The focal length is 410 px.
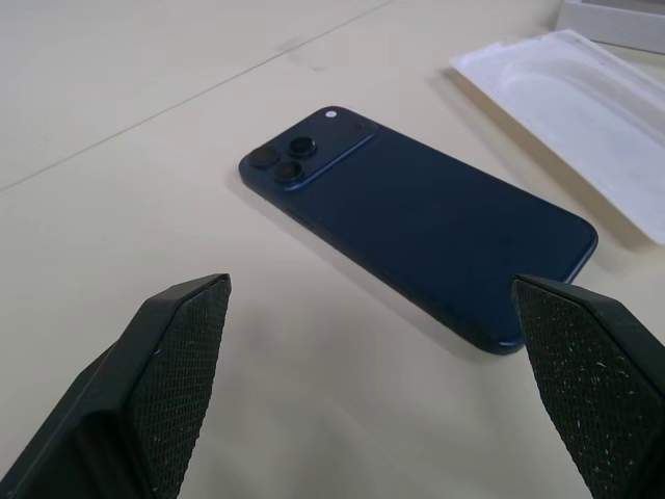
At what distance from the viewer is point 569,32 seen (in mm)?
274

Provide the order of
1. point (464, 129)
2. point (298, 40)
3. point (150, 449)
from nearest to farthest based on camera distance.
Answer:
1. point (150, 449)
2. point (464, 129)
3. point (298, 40)

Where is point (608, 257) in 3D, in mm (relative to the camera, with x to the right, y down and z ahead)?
(113, 2, 165)

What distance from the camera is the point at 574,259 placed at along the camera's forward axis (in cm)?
15.3

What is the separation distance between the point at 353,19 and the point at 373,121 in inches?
6.33

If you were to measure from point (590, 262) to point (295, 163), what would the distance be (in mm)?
136

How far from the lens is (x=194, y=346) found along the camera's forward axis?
0.259 feet

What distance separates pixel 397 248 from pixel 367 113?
0.376 ft

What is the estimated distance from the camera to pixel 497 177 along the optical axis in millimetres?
200

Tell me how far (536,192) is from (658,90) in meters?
0.119

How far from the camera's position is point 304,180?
0.193 m

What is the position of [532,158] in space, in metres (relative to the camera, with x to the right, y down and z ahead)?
(0.101, -0.048, 0.206)

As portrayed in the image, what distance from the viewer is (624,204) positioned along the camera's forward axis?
0.178 meters

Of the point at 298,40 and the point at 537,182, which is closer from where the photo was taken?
the point at 537,182

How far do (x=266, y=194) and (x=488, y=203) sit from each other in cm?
10.2

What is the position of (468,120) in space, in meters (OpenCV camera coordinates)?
(0.076, -0.075, 0.230)

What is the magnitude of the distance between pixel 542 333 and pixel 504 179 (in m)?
0.129

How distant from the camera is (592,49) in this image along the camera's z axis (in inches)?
10.03

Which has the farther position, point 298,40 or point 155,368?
point 298,40

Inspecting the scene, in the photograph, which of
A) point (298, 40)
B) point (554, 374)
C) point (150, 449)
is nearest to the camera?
point (150, 449)

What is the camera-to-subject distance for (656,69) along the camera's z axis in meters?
0.246

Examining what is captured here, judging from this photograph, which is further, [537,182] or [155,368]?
[537,182]

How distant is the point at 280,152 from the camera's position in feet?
0.692
